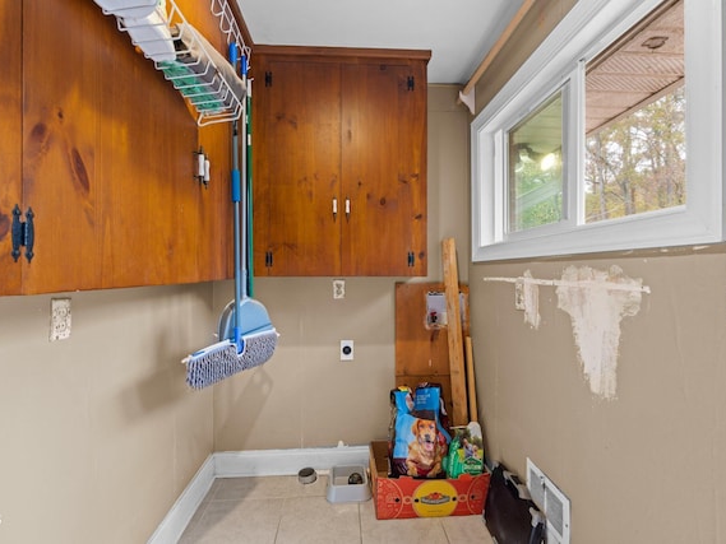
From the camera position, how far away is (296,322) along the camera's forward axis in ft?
6.96

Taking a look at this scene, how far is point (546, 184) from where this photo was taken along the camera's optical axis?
1.55 m

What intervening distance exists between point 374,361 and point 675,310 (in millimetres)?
1540

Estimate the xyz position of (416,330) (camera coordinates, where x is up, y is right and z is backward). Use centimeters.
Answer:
(-34, 31, -215)

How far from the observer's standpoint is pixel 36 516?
911mm

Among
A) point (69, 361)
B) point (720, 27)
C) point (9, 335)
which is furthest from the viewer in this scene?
point (69, 361)

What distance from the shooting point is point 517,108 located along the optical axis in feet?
5.61

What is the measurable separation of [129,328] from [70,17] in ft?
3.12

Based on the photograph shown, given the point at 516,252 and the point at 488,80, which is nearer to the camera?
the point at 516,252

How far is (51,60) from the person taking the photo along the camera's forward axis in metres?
0.65

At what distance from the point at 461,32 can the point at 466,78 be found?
44 centimetres

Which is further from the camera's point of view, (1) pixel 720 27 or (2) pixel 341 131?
(2) pixel 341 131

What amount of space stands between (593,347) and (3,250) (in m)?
1.34

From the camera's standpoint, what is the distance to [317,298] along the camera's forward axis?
213cm

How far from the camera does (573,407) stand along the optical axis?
116cm

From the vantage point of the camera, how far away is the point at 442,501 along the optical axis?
1.67m

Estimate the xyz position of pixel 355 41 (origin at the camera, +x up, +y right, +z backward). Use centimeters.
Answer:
(109, -4, -175)

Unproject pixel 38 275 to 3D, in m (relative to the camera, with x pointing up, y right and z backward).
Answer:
(-0.01, -0.54, -0.63)

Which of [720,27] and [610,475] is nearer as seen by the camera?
[720,27]

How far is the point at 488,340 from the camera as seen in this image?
6.14 ft

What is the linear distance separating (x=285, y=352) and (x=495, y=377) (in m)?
1.14

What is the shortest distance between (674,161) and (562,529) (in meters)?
1.16

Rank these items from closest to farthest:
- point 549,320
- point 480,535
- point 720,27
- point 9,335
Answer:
1. point 720,27
2. point 9,335
3. point 549,320
4. point 480,535
